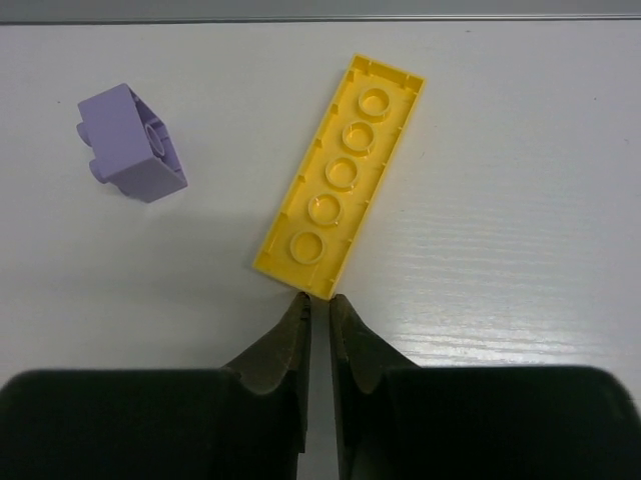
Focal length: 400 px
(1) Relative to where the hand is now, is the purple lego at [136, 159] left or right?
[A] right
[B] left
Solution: [B] left
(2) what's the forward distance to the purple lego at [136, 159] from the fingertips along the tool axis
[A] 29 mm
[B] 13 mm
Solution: [A] 29 mm
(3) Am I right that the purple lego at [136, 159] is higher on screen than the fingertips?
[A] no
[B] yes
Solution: [B] yes
